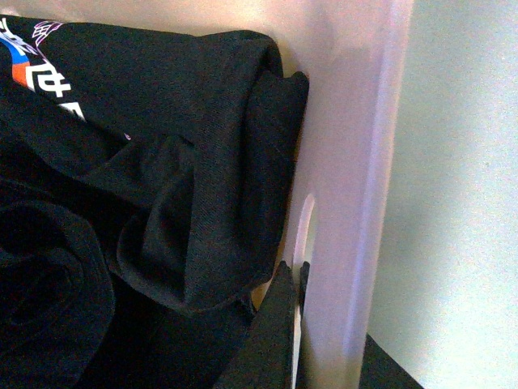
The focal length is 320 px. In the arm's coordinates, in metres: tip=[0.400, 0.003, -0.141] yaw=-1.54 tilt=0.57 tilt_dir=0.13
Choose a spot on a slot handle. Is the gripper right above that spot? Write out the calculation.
Slot handle: at (303, 228)
Spot straight below the gripper: (283, 260)
Error right in the image ~ 0.005 m
Error up in the image ~ 0.014 m
Image right, in the arm's axes = (cos(yaw), sin(yaw)) = (cos(-1.54), sin(-1.54)) = (0.031, -1.000)
Image up, in the arm's axes = (-sin(yaw), cos(yaw)) = (1.000, 0.031)
Move = error right * image right + error up * image up = 0.005 * (0.031, -1.000) + 0.014 * (1.000, 0.031) = (0.014, -0.005) m
New position = tip + move = (0.400, 0.003) + (0.014, -0.005) = (0.414, -0.002) m
Distance to move = sqrt(0.014**2 + (-0.005)**2) = 0.015 m
Lined up (within 0.02 m)? 0.015 < 0.02, so yes
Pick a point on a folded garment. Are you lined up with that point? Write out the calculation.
Folded garment: at (122, 162)
Spot straight below the gripper: (283, 260)
Error right in the image ~ -0.106 m
Error up in the image ~ 0.049 m
Image right, in the arm's axes = (cos(yaw), sin(yaw)) = (cos(-1.54), sin(-1.54)) = (0.031, -1.000)
Image up, in the arm's axes = (-sin(yaw), cos(yaw)) = (1.000, 0.031)
Move = error right * image right + error up * image up = -0.106 * (0.031, -1.000) + 0.049 * (1.000, 0.031) = (0.046, 0.108) m
New position = tip + move = (0.400, 0.003) + (0.046, 0.108) = (0.446, 0.111) m
Distance to move = sqrt(0.046**2 + 0.108**2) = 0.117 m
Lined up (within 0.02 m)? 0.117 >= 0.02, so no
